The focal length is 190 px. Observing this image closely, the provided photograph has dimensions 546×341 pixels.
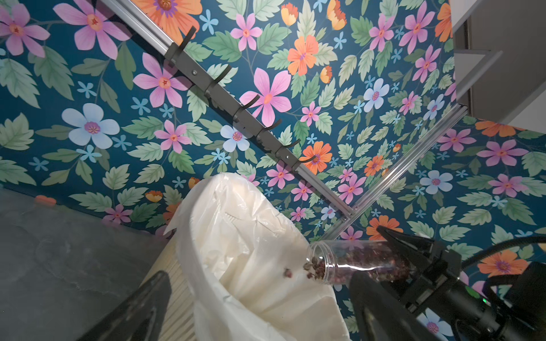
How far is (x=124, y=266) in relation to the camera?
0.411 meters

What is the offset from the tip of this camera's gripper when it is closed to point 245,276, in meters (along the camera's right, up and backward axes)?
(-0.038, -0.151, -0.294)

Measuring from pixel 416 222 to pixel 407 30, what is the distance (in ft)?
1.878

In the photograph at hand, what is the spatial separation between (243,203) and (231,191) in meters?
0.037

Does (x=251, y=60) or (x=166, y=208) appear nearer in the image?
(x=251, y=60)

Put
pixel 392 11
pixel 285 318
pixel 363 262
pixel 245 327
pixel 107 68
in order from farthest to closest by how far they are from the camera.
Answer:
pixel 392 11, pixel 107 68, pixel 285 318, pixel 363 262, pixel 245 327

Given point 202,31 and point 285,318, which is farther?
point 202,31

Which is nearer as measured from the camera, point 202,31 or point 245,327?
point 245,327

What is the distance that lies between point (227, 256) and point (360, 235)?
62.1cm

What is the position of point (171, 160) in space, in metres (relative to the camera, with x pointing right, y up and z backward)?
(-0.226, 0.025, -0.467)

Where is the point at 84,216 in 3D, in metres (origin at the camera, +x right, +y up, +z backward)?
(-0.402, -0.094, -0.427)

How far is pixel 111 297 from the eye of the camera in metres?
0.353

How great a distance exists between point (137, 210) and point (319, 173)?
55.5cm

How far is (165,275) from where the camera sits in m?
0.090

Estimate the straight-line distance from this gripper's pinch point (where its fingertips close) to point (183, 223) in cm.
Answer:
12.3

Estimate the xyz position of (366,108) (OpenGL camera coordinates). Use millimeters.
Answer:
(318, 185, -588)

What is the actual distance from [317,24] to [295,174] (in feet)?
1.245

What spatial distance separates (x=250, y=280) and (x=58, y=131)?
0.458m

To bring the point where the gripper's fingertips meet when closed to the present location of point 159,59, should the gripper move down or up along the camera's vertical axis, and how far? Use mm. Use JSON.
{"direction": "up", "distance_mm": 253}

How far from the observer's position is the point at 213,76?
1.350ft

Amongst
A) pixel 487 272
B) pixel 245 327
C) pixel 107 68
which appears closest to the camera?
pixel 245 327

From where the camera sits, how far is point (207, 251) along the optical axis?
348mm

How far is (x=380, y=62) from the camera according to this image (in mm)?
524

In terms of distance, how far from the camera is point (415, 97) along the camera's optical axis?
0.630m

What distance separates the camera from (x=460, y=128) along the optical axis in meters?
0.707

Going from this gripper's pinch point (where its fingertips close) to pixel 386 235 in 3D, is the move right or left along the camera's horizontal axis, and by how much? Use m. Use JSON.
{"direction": "right", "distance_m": 0.194}

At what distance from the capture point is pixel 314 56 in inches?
18.02
